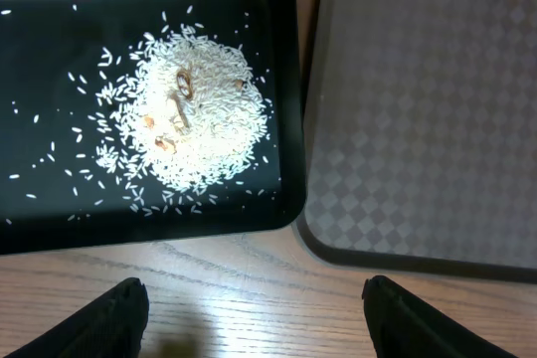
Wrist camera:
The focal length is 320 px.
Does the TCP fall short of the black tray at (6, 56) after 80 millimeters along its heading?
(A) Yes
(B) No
(A) Yes
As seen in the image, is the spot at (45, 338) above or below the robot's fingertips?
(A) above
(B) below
(B) below
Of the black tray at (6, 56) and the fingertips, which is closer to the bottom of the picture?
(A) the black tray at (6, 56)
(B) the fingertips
(B) the fingertips
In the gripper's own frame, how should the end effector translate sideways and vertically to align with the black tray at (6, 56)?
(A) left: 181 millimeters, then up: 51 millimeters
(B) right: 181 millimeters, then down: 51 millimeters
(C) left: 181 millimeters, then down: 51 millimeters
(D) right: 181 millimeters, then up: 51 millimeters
(A) left: 181 millimeters, then up: 51 millimeters
